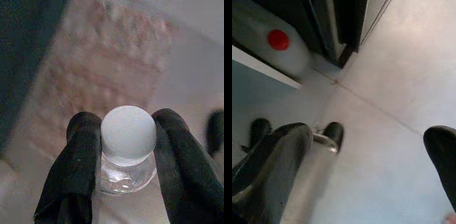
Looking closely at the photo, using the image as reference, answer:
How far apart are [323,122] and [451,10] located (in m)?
0.588

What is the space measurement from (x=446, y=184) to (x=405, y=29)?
65.7 centimetres

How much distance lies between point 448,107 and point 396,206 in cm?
38.4

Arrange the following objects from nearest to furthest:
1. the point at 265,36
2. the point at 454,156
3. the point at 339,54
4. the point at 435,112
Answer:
1. the point at 454,156
2. the point at 265,36
3. the point at 339,54
4. the point at 435,112

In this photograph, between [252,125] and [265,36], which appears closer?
[265,36]

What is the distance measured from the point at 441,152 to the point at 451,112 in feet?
2.073

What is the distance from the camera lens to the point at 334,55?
509 mm

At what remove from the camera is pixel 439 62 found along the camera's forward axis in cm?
62.9

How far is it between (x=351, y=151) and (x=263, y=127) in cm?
30.6

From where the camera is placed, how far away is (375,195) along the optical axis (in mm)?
644

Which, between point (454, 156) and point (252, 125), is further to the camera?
point (252, 125)

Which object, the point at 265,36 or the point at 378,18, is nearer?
the point at 265,36

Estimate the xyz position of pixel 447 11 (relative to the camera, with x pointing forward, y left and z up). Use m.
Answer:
(0.630, -0.359, 0.348)

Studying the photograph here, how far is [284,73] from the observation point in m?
0.514

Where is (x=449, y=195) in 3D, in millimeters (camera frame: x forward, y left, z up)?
(82, -47, -37)

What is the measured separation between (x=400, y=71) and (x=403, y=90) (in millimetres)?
68

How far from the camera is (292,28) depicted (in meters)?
0.446

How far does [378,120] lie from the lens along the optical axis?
0.637 m

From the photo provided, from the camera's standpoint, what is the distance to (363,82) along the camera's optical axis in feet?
2.092

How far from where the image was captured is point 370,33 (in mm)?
636

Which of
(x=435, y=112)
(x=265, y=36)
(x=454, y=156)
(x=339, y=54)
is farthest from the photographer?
(x=435, y=112)

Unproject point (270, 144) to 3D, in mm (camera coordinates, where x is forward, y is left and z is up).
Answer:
(71, 28, -12)

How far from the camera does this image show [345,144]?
642 millimetres
